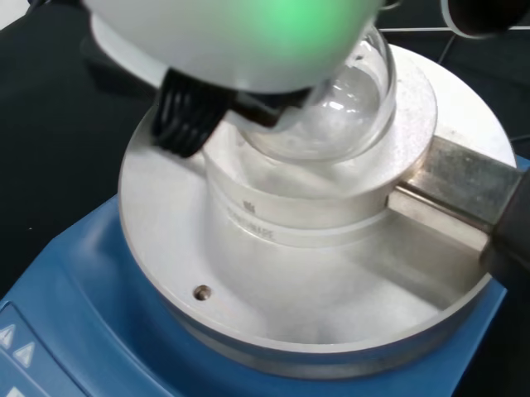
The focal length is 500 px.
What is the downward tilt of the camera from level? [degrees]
54
